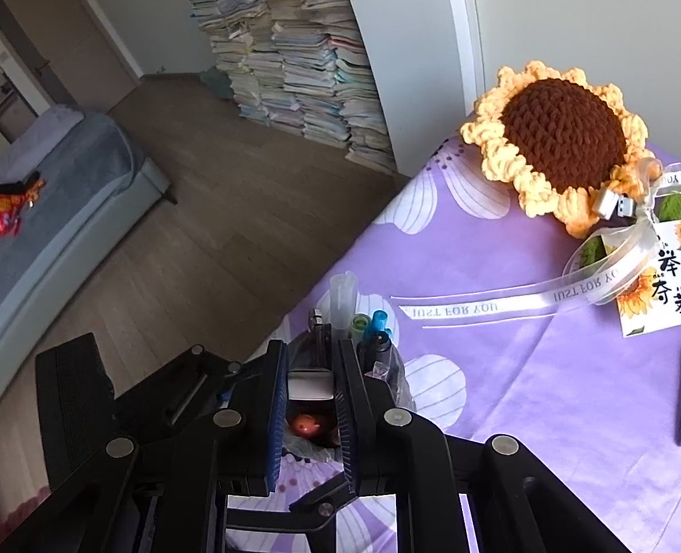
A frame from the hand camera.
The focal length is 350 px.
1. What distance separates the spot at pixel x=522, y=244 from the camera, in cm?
Approximately 28.1 cm.
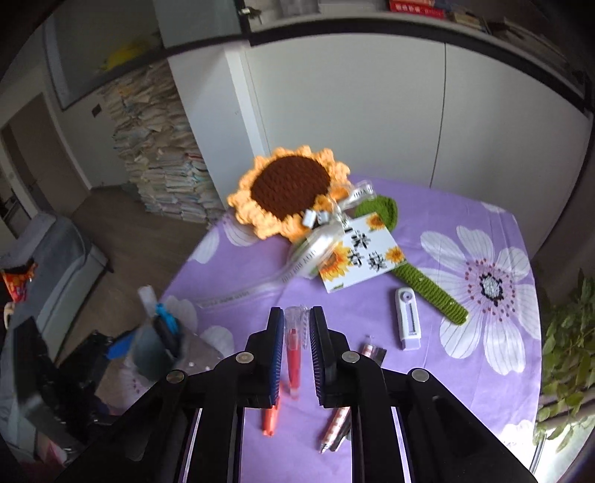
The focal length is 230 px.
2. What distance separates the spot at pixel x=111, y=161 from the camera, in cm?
Approximately 169.9 cm.
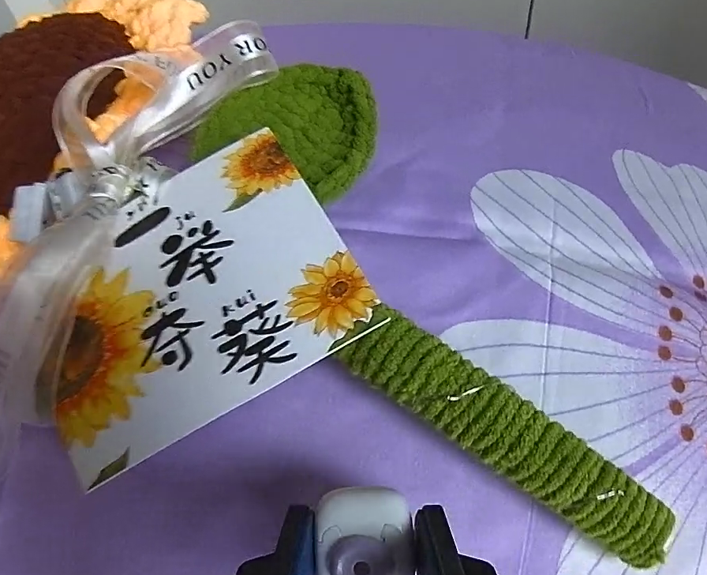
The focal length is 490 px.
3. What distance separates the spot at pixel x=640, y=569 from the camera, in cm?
Approximately 10.7 cm.
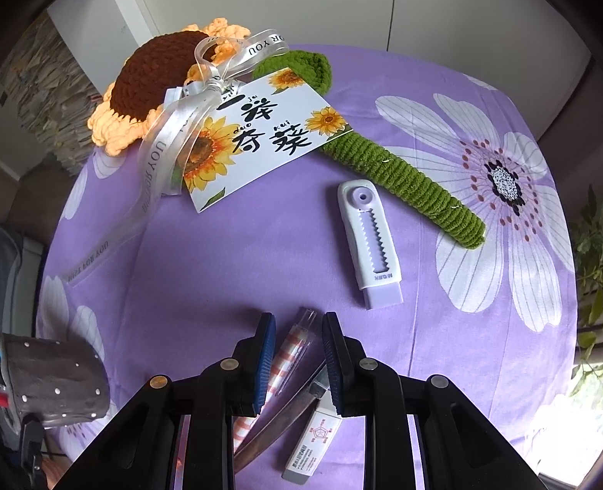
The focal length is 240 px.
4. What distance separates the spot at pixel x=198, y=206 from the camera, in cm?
Approximately 13.1 cm.
